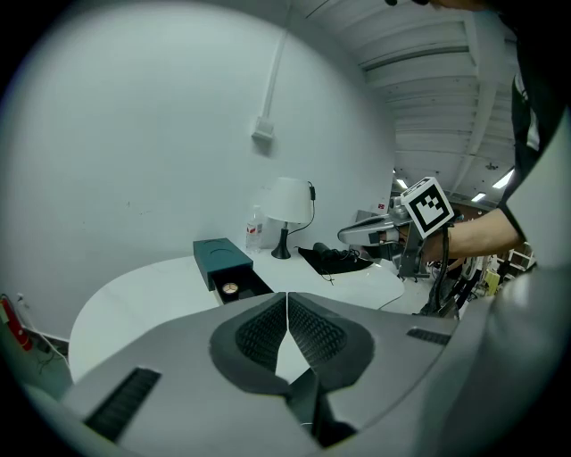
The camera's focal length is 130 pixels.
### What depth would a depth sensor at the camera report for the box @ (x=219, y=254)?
432 millimeters or so.

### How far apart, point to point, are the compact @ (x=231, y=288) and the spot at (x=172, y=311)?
About 167 millimeters apart.

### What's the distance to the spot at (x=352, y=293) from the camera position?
About 425 millimeters.

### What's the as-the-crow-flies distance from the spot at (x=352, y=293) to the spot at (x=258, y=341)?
That's roughly 471 millimeters.

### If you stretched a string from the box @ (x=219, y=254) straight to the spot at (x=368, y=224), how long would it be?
About 449 millimeters.

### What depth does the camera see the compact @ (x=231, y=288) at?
I'd estimate 352 millimeters.

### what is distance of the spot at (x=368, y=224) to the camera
The depth is 250 millimeters.

